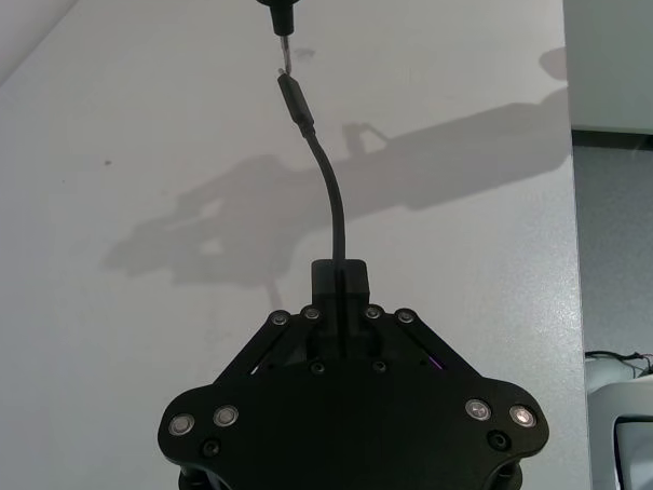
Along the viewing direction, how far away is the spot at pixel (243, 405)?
I'd say 0.107 m.
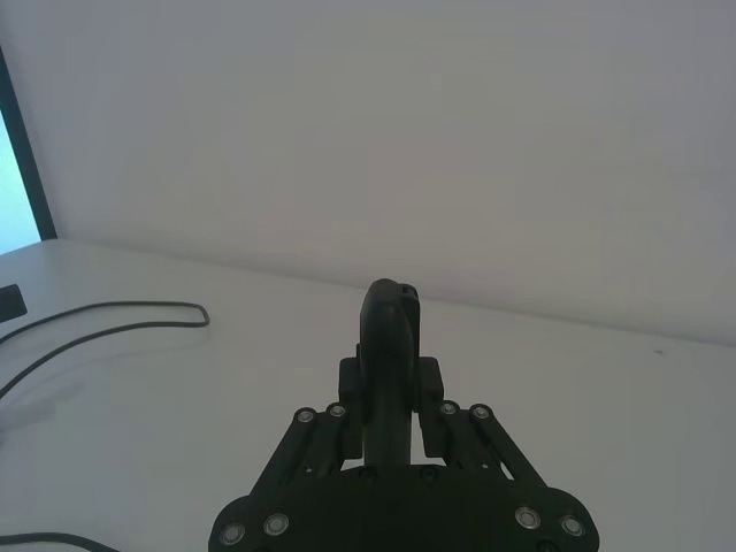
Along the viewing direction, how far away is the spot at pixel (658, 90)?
I'd say 0.450 m.
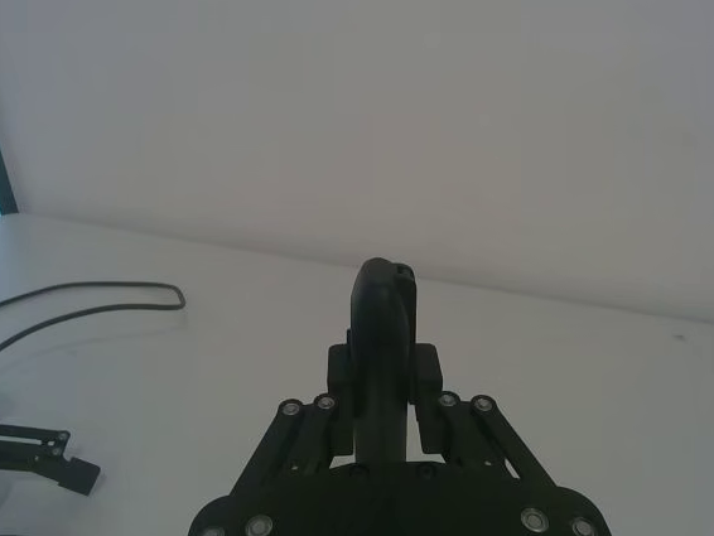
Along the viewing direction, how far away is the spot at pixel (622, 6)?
I'd say 0.440 m.
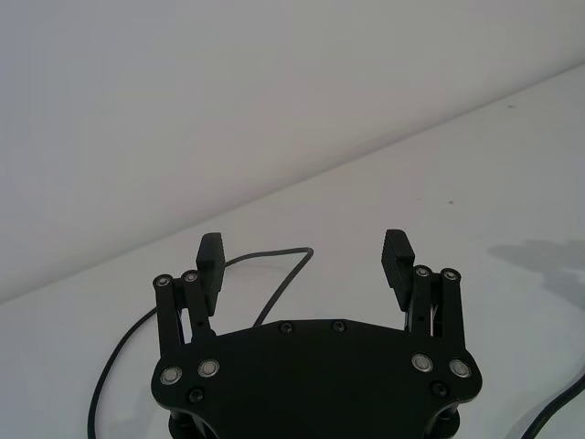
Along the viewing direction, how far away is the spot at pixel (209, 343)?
I'd say 0.114 m.
